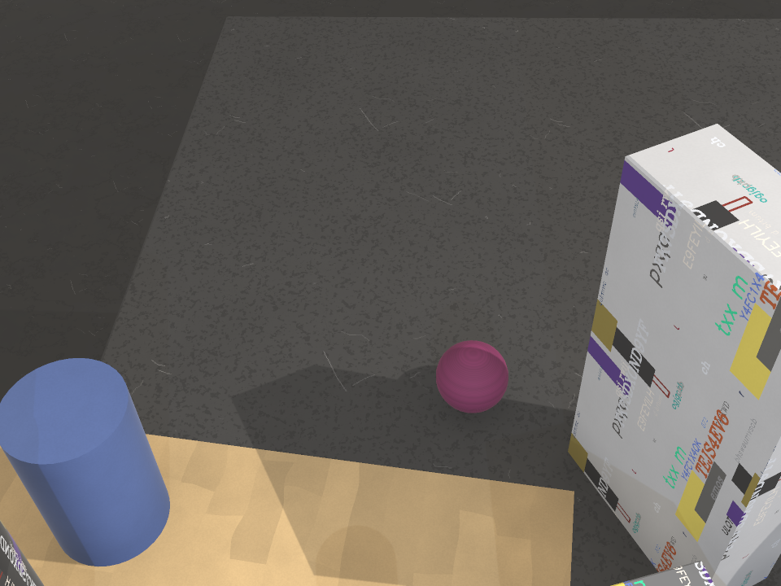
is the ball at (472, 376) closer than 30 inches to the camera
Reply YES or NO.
YES.
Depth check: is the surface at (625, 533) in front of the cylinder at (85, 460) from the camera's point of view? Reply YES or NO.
NO.
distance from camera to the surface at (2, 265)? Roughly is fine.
68 inches or so.
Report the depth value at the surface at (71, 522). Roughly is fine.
Approximately 15 inches.
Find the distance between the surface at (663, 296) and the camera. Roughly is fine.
Close to 13 inches.
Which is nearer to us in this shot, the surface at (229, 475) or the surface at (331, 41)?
The surface at (229, 475) is closer to the camera.
